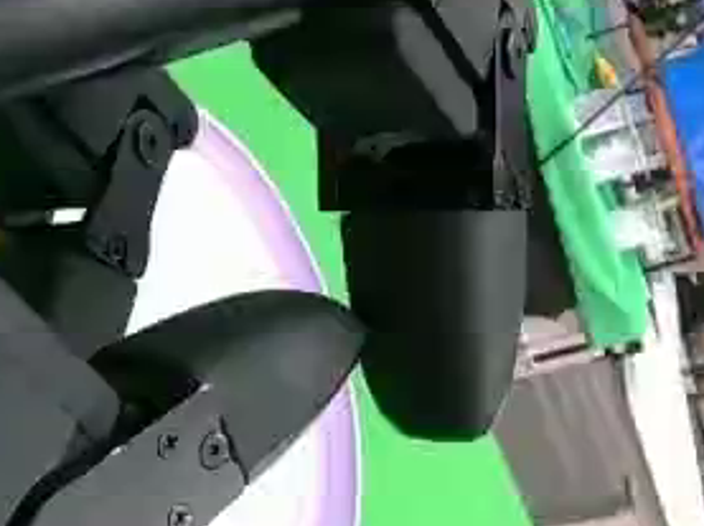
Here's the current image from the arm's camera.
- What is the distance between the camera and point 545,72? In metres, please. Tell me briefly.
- Maybe 1.006 metres.
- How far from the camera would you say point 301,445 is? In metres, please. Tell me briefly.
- That's 0.414 metres.
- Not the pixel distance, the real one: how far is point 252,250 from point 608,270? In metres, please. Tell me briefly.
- The distance is about 0.748 metres.
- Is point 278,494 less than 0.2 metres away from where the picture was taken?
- No.
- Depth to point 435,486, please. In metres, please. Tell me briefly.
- It's roughly 0.597 metres from the lens.
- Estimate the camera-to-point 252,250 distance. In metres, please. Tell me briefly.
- It's 0.422 metres away.
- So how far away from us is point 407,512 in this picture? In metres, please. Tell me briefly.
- I'd estimate 0.538 metres.
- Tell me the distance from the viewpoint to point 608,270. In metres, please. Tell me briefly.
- The camera is 1.096 metres from point 608,270.
